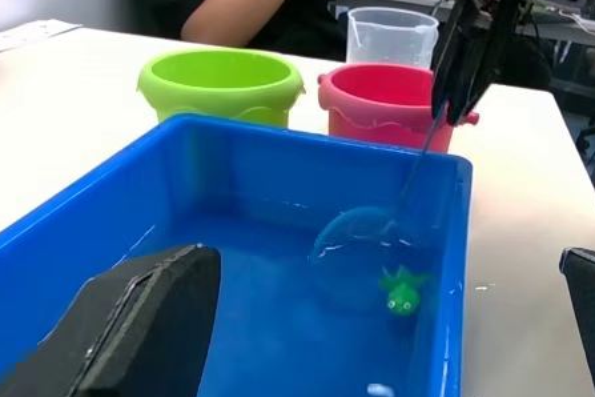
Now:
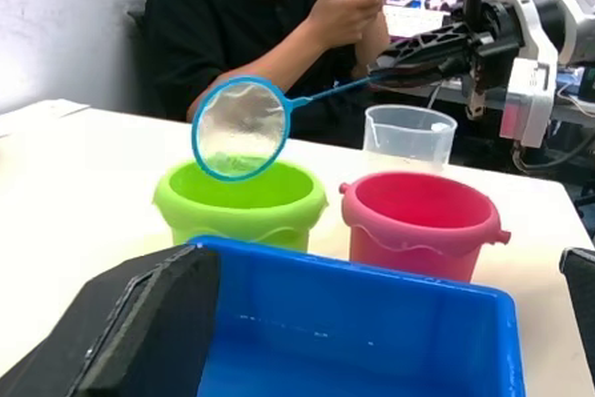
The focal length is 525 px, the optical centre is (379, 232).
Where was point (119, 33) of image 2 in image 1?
out of view
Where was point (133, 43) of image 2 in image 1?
out of view
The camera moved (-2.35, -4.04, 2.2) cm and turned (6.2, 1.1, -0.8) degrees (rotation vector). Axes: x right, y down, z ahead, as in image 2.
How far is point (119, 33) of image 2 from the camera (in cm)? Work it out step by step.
In image 1: out of view, so can't triangulate
Depth by eye: about 86.7 cm
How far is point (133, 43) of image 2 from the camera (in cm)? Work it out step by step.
In image 1: out of view, so can't triangulate
Depth by eye: about 90.8 cm
